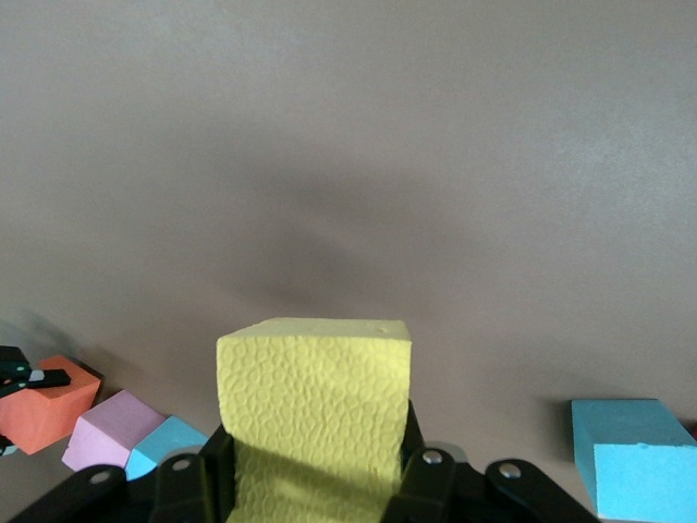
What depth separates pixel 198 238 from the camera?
389mm

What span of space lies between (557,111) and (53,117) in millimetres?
447

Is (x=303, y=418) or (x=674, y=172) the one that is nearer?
(x=303, y=418)

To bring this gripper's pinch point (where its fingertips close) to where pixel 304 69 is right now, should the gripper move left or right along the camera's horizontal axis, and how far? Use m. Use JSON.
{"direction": "left", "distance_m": 0.026}

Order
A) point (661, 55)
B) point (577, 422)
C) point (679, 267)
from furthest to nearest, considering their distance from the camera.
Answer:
point (577, 422) → point (679, 267) → point (661, 55)

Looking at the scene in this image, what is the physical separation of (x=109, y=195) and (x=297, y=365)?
1.217 ft

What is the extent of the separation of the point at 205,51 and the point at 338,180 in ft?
0.514

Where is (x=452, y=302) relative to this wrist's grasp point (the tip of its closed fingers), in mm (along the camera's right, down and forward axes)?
(93, -28, 178)

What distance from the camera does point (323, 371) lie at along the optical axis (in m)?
0.120

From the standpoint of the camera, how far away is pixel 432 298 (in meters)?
0.345

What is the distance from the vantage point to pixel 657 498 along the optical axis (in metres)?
0.277

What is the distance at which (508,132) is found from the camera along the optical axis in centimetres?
30.5

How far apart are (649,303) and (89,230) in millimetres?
498

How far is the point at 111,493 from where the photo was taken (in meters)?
0.100

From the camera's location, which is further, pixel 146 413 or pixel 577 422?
pixel 146 413

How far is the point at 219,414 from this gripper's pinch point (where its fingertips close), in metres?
0.304

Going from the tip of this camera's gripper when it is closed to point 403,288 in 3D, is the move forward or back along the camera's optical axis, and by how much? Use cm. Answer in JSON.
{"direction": "forward", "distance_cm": 18.6}

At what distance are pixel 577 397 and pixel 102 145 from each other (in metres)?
0.473

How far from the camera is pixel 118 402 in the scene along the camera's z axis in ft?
1.426

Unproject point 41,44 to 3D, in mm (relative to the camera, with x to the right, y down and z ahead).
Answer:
(-288, -204, 389)

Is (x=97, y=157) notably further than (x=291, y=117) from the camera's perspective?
Yes

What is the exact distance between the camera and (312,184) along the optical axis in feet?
1.152

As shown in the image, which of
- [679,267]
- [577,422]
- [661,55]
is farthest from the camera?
[577,422]

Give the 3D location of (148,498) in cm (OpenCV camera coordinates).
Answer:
(-5.1, 6.0, 10.6)

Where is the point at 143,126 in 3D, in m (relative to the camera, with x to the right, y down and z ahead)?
(-0.189, -0.124, 0.380)

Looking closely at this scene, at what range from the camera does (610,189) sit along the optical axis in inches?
11.66

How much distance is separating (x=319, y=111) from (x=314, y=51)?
0.148 ft
